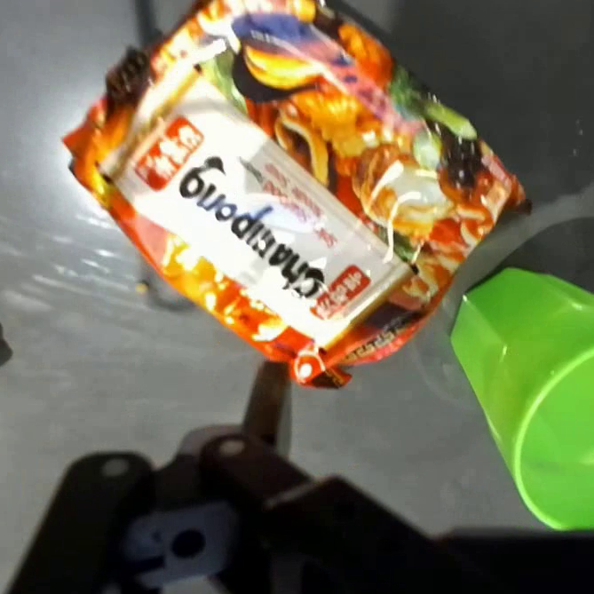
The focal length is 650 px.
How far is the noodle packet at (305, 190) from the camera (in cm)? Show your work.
Real size ≈ 15.2 cm
Endpoints: (150, 54), (436, 305)
Size in the image = √((436 − 150)² + (305 − 54)²) = 381 px
Distance from the camera = focal length × real size / size in the image = 650 × 15.2 / 381 = 25.9 cm
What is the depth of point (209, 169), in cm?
24.8
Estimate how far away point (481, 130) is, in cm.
30.1
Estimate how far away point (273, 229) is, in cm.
26.5
